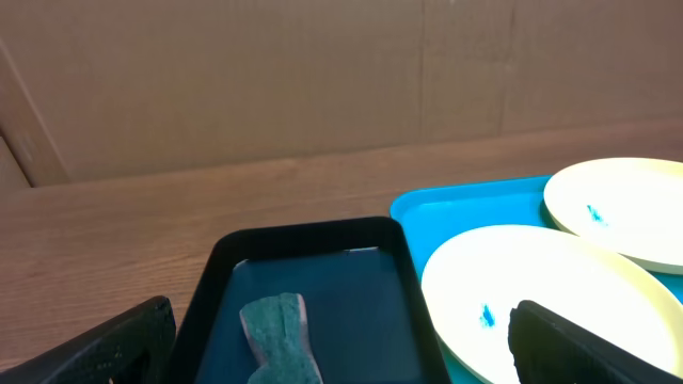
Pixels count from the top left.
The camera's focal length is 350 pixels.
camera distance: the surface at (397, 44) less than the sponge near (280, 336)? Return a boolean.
False
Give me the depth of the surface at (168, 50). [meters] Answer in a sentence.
The estimated depth of the surface at (168, 50) from the camera is 0.540 meters.
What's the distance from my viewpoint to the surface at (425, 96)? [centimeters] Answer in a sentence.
The distance from the camera to the surface at (425, 96) is 58.9 centimeters.
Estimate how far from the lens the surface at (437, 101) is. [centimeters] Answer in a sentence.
From the lens, the surface at (437, 101) is about 59.4 centimeters away.
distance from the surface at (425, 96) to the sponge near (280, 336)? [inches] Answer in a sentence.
A string stretched from the surface at (425, 96) to the sponge near (280, 336) would measure 18.3 inches.
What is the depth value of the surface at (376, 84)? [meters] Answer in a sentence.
Looking through the camera, the surface at (376, 84) is about 0.577 meters away.
